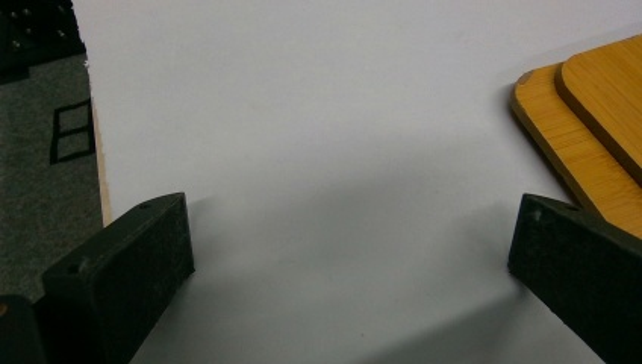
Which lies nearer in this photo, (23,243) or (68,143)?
(23,243)

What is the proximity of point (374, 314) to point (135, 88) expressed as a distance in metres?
0.122

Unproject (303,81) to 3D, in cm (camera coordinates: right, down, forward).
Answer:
(-0.7, -4.0, 13.0)

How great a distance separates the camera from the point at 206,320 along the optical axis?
92mm

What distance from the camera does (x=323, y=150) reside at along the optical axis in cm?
11.5

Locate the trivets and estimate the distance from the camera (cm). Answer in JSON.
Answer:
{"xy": [591, 129], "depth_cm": 10.6}

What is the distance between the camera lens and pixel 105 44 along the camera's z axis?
0.142 m

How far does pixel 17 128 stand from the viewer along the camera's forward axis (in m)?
0.880

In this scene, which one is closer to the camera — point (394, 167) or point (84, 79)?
point (394, 167)

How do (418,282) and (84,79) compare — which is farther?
(84,79)

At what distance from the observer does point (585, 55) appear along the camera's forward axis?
4.57 inches

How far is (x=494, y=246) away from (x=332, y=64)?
0.293 ft

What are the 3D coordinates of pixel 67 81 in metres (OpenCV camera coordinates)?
(-0.740, -0.295, 0.951)

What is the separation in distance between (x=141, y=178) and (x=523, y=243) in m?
0.117

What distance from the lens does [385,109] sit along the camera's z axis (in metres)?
0.122

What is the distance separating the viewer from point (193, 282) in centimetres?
9.6

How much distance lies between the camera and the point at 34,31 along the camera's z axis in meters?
0.995

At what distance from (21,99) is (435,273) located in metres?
1.238
